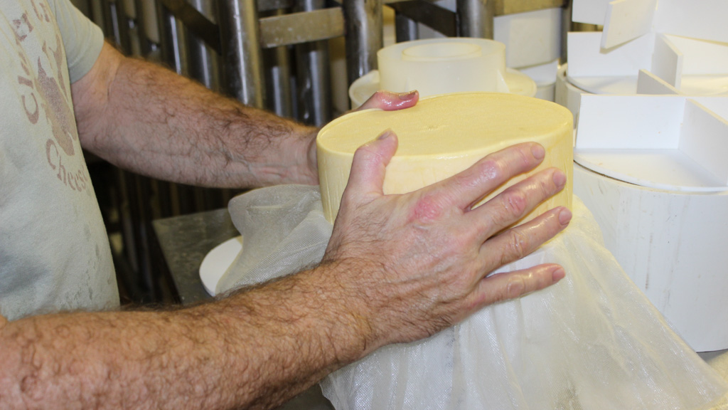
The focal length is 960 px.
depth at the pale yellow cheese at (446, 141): 0.755 m
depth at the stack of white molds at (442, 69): 1.009 m
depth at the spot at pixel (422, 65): 1.013 m
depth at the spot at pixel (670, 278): 0.830 m
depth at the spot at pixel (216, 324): 0.713 m
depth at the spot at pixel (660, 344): 0.769 m
